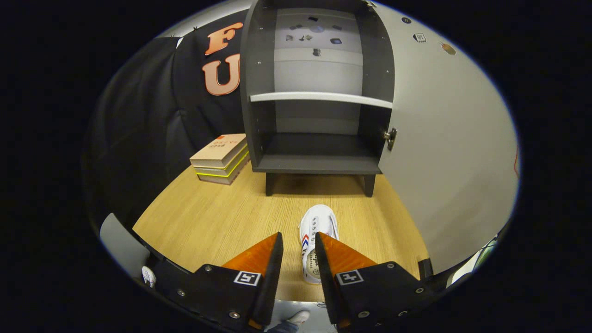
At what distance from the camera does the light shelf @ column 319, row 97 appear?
about 275 mm

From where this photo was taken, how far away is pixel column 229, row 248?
about 273 mm

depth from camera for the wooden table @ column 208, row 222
about 340 mm

